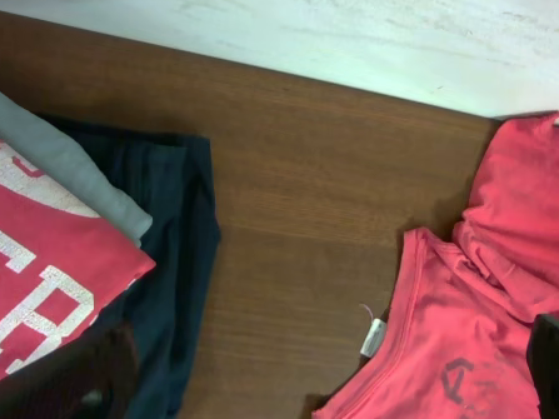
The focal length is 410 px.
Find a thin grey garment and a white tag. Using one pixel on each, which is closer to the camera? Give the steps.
Thin grey garment: at (40, 143), depth ≈ 24.5 cm
White tag: at (374, 339), depth ≈ 34.9 cm
Depths: 24.5 < 34.9
Closer: thin grey garment
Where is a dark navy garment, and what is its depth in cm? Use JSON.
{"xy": [154, 166], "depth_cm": 28.6}
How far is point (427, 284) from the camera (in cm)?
36.6
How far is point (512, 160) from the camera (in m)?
0.41
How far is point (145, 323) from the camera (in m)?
0.28
